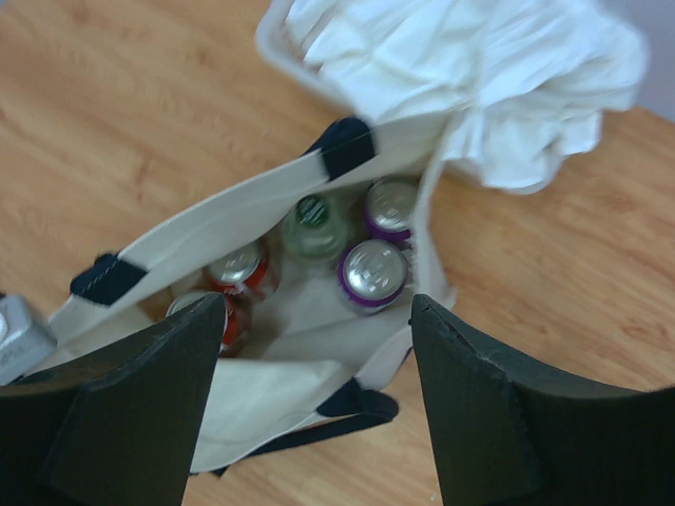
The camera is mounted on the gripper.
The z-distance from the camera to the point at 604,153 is 523 millimetres.
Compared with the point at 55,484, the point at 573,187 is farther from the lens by 449 millimetres.
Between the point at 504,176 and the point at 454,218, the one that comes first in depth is the point at 504,176.
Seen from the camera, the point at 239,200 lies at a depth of 273 millimetres.
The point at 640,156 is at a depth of 523 millimetres.
